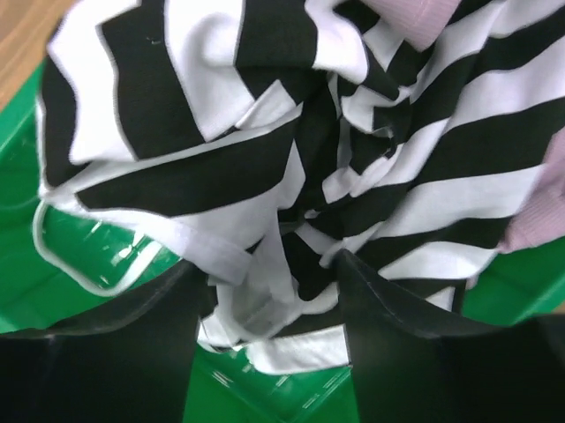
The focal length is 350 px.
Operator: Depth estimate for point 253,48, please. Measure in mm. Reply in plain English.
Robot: The camera sees point 253,48 at a depth of 95 mm.
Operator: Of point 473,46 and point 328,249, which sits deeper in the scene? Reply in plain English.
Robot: Between point 473,46 and point 328,249, the greater distance from the camera belongs to point 328,249.
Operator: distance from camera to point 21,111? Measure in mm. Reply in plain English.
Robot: The camera is separated from point 21,111 by 145 mm.
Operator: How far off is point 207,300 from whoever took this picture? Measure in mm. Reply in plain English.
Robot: The camera sees point 207,300 at a depth of 141 mm.
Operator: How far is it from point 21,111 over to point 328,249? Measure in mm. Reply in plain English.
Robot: From point 21,111 to point 328,249 it is 146 mm.
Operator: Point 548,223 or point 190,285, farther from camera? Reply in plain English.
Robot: Of point 548,223 and point 190,285, the one farther from the camera is point 548,223.
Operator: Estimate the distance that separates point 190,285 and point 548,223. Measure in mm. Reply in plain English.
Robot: The 3D distance between point 190,285 and point 548,223 comes to 171 mm.
